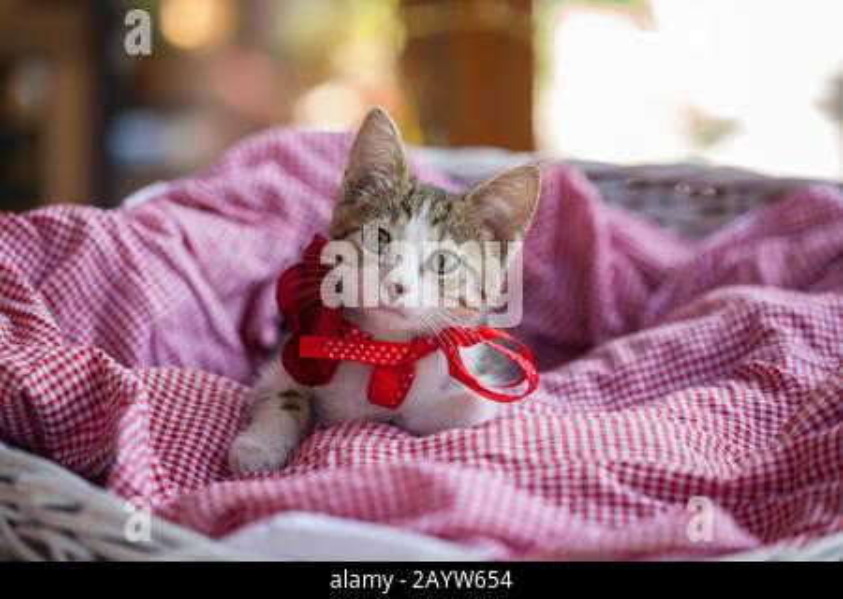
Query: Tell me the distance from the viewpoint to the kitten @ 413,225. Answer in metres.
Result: 0.623 metres
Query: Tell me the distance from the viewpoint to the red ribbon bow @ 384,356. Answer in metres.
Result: 0.620 metres
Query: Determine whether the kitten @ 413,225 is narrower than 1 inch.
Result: No
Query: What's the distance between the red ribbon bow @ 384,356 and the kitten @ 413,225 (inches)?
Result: 2.2 inches
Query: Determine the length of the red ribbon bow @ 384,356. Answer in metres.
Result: 0.112 metres
